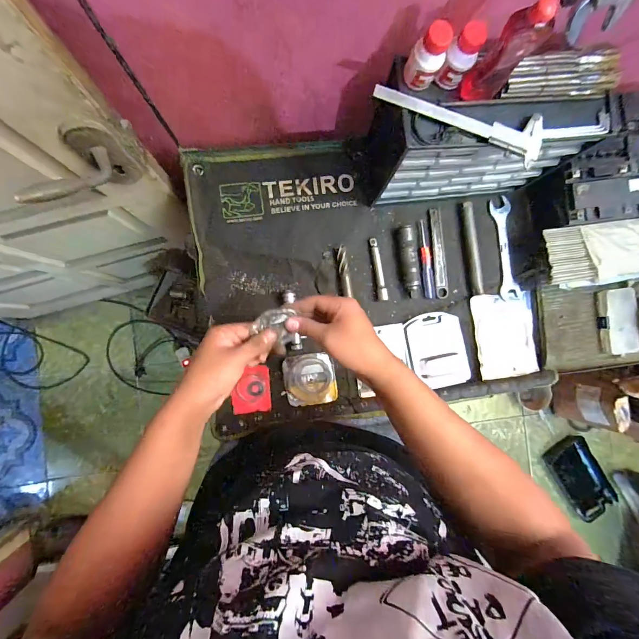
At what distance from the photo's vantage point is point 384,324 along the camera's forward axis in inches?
25.40

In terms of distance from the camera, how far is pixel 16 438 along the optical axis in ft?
4.166

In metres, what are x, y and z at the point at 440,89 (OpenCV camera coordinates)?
(0.158, -0.301, 0.440)

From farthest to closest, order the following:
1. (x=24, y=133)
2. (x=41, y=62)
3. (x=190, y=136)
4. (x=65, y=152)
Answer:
(x=190, y=136)
(x=65, y=152)
(x=24, y=133)
(x=41, y=62)

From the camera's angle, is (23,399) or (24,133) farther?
(23,399)

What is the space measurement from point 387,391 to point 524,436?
1.377 m

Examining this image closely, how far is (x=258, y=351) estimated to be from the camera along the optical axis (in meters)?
0.406

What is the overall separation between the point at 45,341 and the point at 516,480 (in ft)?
4.953

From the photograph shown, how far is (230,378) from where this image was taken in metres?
0.388

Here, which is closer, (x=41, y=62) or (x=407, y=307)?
(x=41, y=62)

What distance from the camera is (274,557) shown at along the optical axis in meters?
0.259

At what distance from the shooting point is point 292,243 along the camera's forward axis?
628mm

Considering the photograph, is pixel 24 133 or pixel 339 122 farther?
pixel 339 122

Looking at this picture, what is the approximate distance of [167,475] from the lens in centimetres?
35.5

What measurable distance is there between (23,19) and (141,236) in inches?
22.90

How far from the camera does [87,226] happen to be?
771 mm

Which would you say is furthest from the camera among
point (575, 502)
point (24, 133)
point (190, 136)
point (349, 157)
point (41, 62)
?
point (575, 502)

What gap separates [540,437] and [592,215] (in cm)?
117.2

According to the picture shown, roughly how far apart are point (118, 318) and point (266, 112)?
3.424 ft

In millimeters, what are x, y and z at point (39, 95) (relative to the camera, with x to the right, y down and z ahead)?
(-300, -240, 360)

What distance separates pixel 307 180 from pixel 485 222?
358 millimetres

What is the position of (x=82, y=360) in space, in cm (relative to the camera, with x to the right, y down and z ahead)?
(-89.1, 15.3, 126.1)

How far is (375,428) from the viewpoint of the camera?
58.8 centimetres
